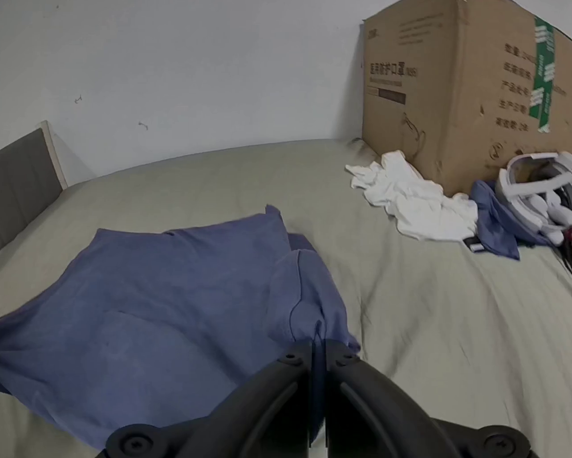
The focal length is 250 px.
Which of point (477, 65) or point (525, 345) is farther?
point (477, 65)

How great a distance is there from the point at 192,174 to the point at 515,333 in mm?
864

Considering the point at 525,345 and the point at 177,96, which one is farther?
the point at 177,96

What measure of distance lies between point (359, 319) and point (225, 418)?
0.256 meters

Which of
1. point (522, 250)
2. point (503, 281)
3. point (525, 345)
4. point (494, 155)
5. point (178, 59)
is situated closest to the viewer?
point (525, 345)

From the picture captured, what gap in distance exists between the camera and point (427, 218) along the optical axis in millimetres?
398

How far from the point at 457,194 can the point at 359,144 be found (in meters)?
0.540

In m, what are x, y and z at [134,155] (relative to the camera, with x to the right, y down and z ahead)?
(-0.696, -0.336, 1.007)

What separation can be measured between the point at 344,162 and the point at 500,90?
18.84 inches

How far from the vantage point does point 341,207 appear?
507 millimetres

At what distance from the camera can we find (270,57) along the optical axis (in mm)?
825

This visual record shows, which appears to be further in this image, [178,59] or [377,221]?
[178,59]

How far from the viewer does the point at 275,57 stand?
0.826 m

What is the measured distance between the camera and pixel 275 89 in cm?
89.7

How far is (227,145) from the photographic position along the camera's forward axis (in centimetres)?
102.1

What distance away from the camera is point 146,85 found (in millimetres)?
847

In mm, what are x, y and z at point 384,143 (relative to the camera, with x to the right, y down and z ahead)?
(309, -279, 742)

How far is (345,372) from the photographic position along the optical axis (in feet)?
0.252

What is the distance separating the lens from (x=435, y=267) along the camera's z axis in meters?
0.335

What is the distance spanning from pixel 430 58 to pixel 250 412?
0.612 metres

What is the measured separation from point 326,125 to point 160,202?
2.315ft

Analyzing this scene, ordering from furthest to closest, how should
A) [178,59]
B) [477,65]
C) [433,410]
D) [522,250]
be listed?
[178,59], [522,250], [477,65], [433,410]

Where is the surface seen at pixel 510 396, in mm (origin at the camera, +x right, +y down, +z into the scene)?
(233, 179, 153)
